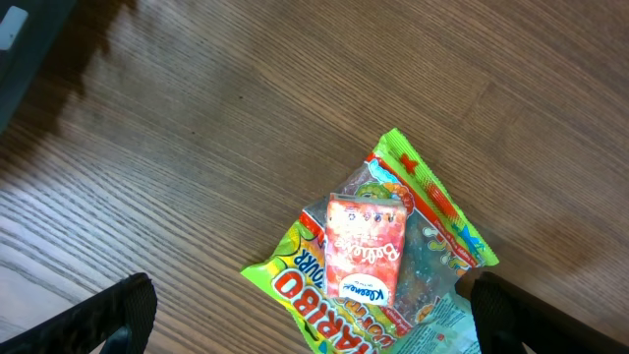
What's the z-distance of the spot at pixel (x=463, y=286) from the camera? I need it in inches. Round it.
11 inches
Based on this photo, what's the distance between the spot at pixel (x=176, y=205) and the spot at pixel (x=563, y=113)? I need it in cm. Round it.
33 centimetres
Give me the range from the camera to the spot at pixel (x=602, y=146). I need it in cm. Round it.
27 centimetres
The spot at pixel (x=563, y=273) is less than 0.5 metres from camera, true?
yep
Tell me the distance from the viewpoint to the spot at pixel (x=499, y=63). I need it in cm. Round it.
25 centimetres
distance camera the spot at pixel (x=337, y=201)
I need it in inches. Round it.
8 inches
